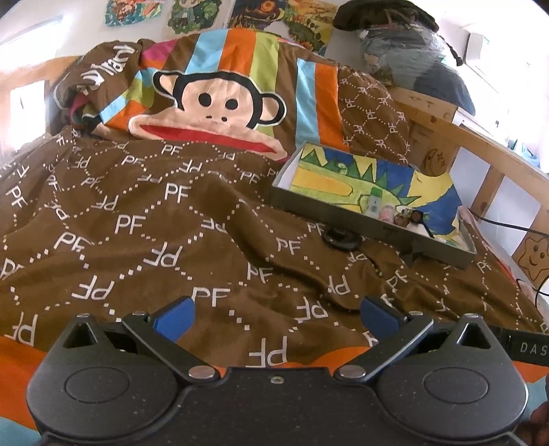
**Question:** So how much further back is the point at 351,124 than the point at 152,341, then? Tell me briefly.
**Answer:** About 22.9 inches.

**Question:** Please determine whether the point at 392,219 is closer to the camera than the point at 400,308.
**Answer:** no

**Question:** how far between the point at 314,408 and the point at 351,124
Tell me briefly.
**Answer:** I get 28.7 inches.

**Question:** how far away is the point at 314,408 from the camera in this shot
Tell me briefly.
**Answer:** It's about 1.9 inches away.

